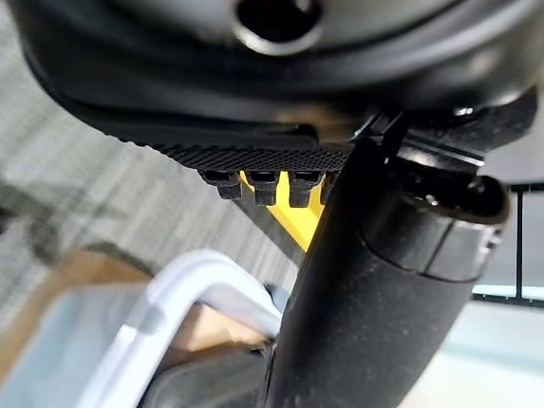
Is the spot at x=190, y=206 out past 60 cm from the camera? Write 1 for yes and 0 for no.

1

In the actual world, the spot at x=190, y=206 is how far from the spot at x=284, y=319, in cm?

Roughly 77.6 cm.

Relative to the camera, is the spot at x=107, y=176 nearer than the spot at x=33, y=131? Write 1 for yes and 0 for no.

0

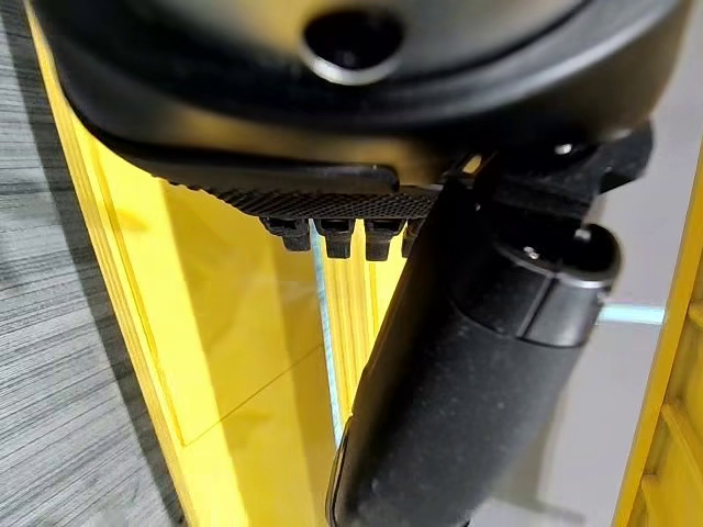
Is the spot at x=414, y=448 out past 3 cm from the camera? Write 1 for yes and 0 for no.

1

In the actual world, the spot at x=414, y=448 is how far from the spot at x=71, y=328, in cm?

Roughly 72.9 cm.

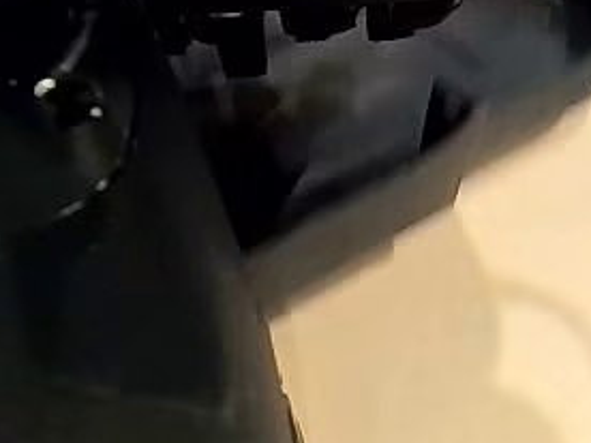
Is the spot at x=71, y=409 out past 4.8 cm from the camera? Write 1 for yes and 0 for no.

1

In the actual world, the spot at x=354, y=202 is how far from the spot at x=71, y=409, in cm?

Roughly 9.0 cm.

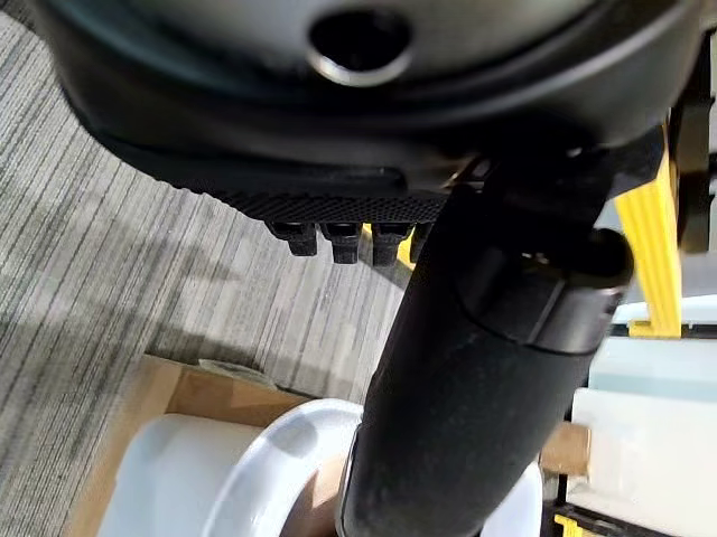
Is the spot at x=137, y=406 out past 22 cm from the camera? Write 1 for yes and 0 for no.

1

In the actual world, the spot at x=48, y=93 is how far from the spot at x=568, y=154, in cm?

Roughly 67.5 cm.

